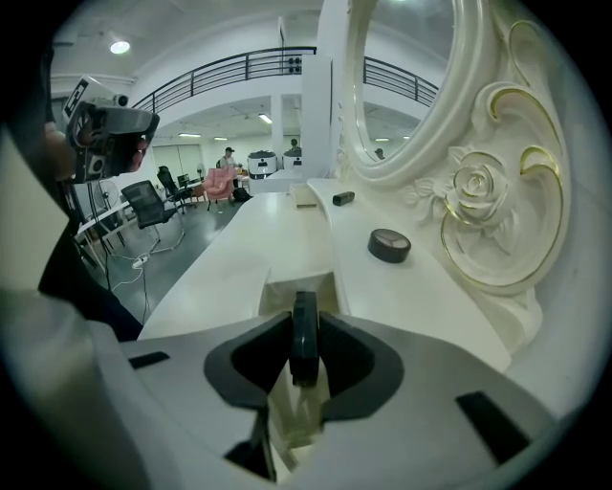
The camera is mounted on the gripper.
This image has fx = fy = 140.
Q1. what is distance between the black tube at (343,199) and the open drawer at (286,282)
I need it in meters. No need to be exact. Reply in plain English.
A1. Straight-line distance, the black tube at (343,199) to the open drawer at (286,282): 0.22 meters.

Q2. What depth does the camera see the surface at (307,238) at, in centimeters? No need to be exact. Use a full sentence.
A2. The surface at (307,238) has a depth from the camera of 36 centimeters.

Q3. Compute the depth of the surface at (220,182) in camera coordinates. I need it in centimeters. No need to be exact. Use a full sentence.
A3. The estimated depth of the surface at (220,182) from the camera is 269 centimeters.

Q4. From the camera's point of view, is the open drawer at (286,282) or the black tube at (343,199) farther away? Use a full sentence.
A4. Between the black tube at (343,199) and the open drawer at (286,282), the one lying at greater depth is the black tube.

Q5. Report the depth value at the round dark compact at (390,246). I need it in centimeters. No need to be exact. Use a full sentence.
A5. The estimated depth of the round dark compact at (390,246) from the camera is 14 centimeters.

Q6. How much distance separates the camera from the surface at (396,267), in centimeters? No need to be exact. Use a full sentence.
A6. Along the camera's viewing axis, the surface at (396,267) is 14 centimeters out.

